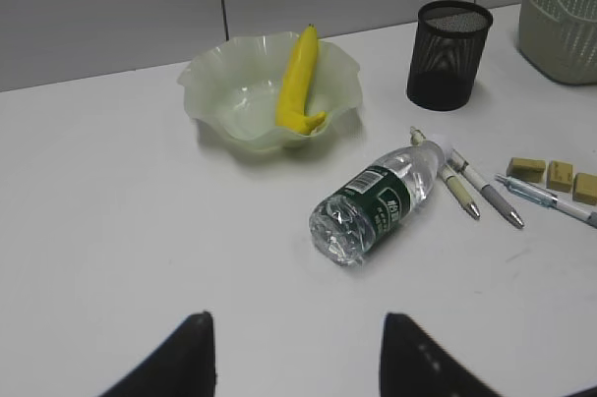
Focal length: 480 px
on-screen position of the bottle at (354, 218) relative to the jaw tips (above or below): Above.
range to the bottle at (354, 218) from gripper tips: 296 millimeters.
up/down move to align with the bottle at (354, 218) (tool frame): 71 millimeters down.
